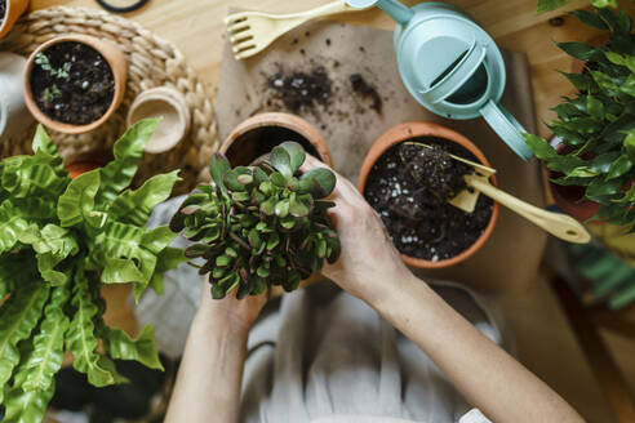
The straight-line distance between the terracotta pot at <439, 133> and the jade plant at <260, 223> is 26.0 cm.
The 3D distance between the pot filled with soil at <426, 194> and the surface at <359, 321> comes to 18.7 cm.
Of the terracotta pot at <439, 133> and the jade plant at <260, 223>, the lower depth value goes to the jade plant.
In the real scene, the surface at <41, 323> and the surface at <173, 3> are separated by 41.6 cm, point to point.
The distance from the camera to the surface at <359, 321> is 87.2 cm.
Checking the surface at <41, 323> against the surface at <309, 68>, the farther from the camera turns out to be the surface at <309, 68>.
